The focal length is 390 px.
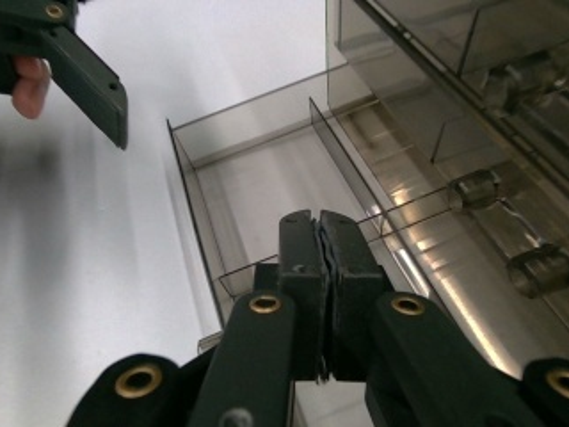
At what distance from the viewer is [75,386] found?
13.9 centimetres

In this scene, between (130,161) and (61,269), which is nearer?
(61,269)

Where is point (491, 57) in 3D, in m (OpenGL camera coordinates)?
(0.048, 0.036, -0.091)

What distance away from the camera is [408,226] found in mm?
156

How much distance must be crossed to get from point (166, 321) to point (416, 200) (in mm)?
113

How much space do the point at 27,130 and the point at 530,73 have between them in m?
0.26

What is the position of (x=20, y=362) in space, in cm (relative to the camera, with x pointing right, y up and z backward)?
(-10.3, -5.8, -14.7)

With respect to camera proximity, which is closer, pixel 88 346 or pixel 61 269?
pixel 88 346

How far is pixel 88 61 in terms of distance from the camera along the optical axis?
131 millimetres

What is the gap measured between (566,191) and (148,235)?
0.15 metres

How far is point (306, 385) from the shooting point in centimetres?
12.8

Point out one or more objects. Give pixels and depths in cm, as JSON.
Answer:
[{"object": "drawer tray", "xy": [255, 178], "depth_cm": 18.3}]

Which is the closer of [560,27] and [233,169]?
[560,27]

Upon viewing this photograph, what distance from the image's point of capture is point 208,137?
179 millimetres

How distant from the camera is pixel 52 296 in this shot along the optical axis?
161 mm

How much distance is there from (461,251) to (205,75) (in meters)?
0.17

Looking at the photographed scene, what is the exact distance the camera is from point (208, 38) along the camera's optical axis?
0.26 m

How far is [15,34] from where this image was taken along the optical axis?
0.432 ft
